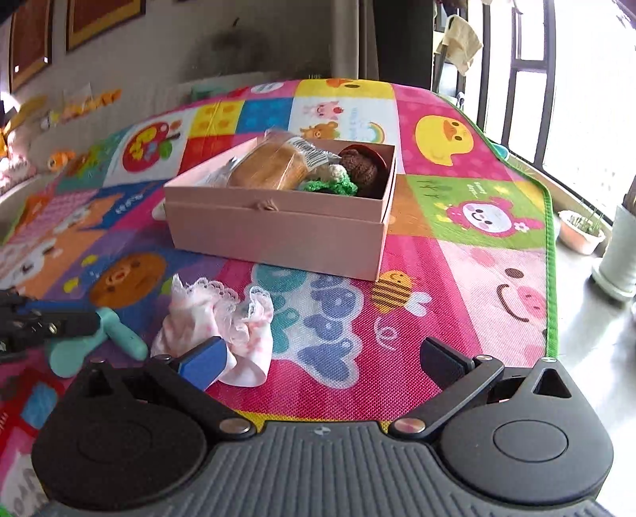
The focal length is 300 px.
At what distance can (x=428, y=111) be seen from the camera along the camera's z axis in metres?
0.493

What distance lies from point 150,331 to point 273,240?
0.394 feet

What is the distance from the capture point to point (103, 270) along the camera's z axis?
0.246m

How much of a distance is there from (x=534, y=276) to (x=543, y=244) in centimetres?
7.7

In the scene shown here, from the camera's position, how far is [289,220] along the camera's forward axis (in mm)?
220

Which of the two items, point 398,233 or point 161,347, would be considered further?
point 398,233

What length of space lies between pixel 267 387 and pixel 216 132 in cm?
50.2

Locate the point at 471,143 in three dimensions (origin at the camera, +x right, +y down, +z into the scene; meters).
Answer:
(0.282, -0.239, 0.476)

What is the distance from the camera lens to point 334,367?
0.557 feet

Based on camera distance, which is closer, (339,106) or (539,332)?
(539,332)

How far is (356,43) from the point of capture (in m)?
0.705

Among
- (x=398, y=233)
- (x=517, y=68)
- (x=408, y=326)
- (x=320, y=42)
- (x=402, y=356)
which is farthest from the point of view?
(x=517, y=68)

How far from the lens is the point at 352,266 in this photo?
229mm

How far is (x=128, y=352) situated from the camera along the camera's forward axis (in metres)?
0.159

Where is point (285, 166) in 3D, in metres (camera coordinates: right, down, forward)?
(-0.030, -0.085, 0.235)

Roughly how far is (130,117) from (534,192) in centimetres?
157.9

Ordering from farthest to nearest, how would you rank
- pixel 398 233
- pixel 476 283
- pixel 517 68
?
pixel 517 68 → pixel 398 233 → pixel 476 283

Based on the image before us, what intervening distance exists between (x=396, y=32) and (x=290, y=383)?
1.132m

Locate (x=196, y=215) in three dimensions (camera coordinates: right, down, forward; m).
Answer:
(-0.110, -0.047, 0.241)

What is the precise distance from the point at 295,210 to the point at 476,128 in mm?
482

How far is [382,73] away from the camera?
0.869 metres

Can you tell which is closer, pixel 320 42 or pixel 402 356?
pixel 402 356

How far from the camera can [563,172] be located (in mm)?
1759
